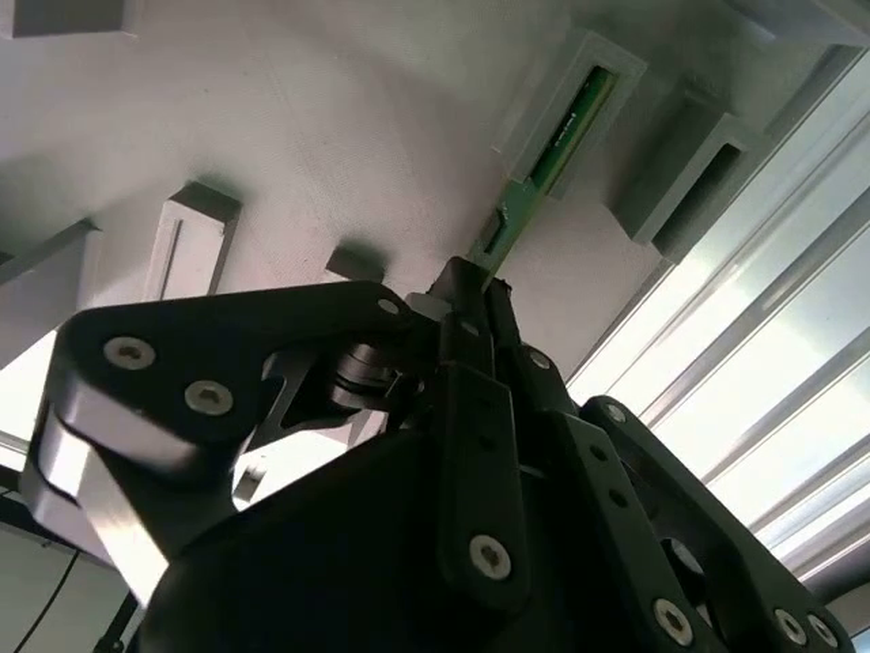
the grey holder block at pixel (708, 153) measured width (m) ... 0.035
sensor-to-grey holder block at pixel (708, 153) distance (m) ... 0.125
